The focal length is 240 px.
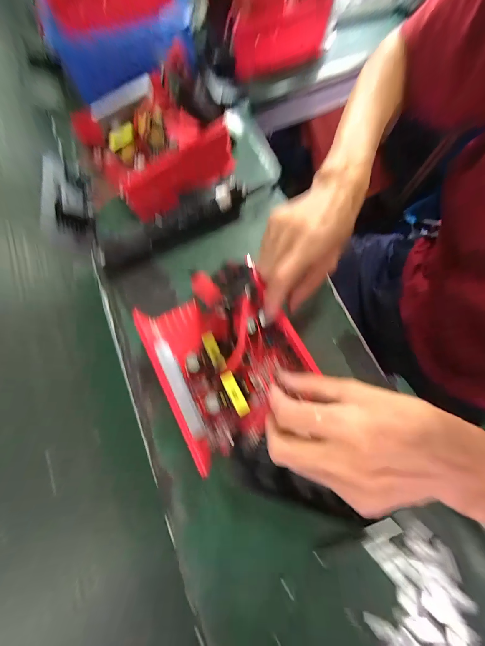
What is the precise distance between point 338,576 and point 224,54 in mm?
693

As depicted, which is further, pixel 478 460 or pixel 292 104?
pixel 292 104

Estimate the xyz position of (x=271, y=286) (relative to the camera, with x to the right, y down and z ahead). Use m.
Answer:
(0.027, -0.035, 0.223)

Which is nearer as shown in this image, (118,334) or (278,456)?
(278,456)

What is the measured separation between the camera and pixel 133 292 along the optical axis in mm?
293

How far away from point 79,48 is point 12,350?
41.8 centimetres

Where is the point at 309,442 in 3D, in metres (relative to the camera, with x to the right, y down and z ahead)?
(0.045, 0.080, 0.156)

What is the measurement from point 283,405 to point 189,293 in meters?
0.20

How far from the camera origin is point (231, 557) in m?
0.24

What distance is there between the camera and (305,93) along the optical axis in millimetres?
400

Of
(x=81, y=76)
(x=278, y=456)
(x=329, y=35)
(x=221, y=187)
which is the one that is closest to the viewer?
(x=278, y=456)

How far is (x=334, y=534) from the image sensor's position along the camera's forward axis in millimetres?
231

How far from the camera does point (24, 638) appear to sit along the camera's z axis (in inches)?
24.45

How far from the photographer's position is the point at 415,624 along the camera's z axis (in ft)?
0.72

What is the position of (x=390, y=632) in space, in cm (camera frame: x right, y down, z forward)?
(13.8, 28.7, 21.8)

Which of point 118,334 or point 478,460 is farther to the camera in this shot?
point 118,334

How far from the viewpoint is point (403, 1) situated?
0.40 metres

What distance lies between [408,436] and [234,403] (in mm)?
140

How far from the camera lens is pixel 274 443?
169 mm

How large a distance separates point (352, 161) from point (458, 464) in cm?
28.5

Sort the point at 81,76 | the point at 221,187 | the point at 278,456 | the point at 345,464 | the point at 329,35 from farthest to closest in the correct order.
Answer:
the point at 329,35 → the point at 81,76 → the point at 221,187 → the point at 278,456 → the point at 345,464

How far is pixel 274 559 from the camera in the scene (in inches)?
9.32

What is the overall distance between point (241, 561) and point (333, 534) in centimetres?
9.6
